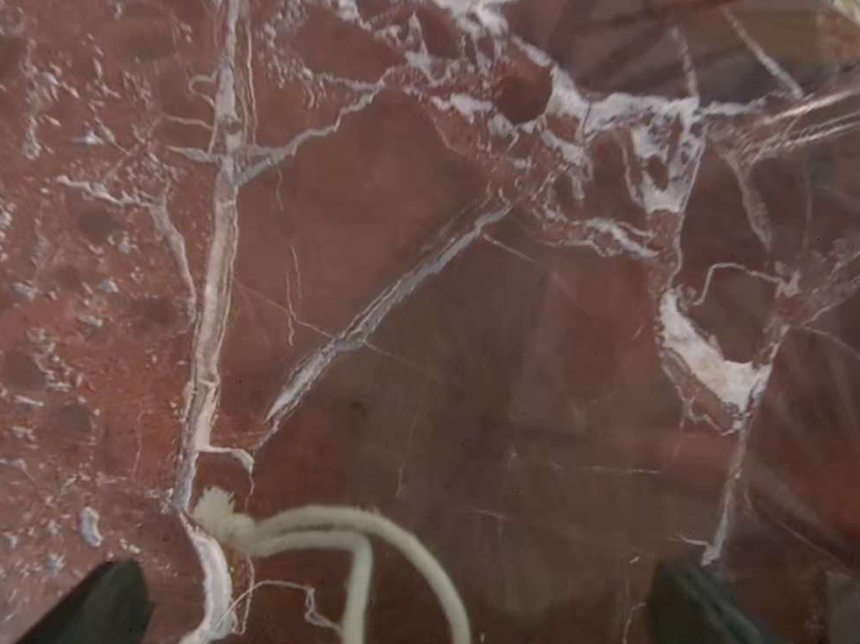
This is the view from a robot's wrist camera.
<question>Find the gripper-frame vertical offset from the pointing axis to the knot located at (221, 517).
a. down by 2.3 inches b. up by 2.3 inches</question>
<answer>a</answer>
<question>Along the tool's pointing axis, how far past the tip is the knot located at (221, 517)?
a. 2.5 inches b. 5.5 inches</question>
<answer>a</answer>
